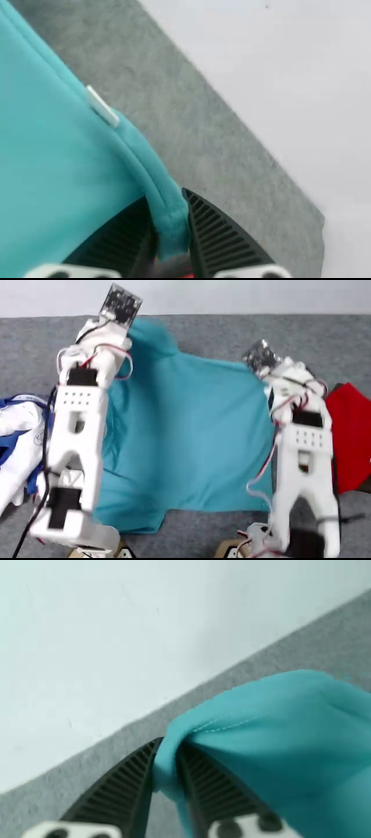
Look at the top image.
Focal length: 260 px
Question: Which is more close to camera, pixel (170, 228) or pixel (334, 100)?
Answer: pixel (170, 228)

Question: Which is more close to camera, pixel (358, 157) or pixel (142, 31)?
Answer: pixel (142, 31)

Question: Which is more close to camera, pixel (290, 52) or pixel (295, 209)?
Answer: pixel (290, 52)

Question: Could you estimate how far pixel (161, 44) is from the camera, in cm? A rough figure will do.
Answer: 34

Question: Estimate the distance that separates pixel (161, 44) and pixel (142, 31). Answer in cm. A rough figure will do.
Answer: 3

